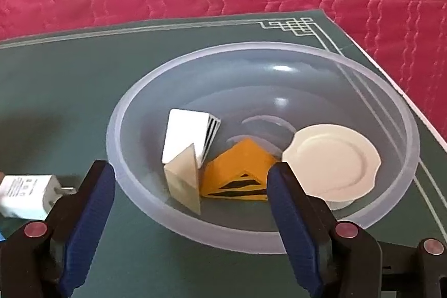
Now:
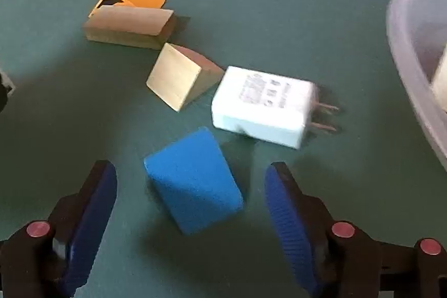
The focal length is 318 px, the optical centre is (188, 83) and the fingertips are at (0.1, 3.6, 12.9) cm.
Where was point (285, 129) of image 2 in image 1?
[35, 209]
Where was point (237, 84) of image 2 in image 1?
[7, 186]
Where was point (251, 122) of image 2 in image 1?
[17, 209]
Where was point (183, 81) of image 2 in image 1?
out of view
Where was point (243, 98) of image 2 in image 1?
[9, 194]
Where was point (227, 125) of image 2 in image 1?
[8, 214]
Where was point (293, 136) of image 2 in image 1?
[41, 212]
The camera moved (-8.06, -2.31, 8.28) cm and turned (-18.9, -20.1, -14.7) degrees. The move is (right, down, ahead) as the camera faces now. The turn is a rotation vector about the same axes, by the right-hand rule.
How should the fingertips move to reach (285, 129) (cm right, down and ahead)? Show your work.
In image 1: (35, 209)
Lens distortion: too large to triangulate
Depth by eye ~ 13.2 cm
Right of the camera ~ 4.2 cm
Down from the camera ~ 2.0 cm
Offset = (right, down, depth) - fingertips = (4.2, 2.0, 13.2) - (0.1, 3.6, 12.9) = (4.1, -1.6, 0.3) cm
Would closing now pinch that exact spot? maybe
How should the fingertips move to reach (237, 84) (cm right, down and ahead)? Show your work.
In image 1: (7, 186)
Lens distortion: too large to triangulate
Depth by eye ~ 14.7 cm
Right of the camera = (x - centre x) * depth / focal length = (237 - 188) * 14.7 / 318 = 2.3 cm
Down from the camera = (y - centre y) * depth / focal length = (84 - 83) * 14.7 / 318 = 0.0 cm
Offset = (right, down, depth) - fingertips = (2.3, 0.0, 14.7) - (0.1, 3.6, 12.9) = (2.2, -3.6, 1.8) cm
Would closing now pinch that exact spot? no
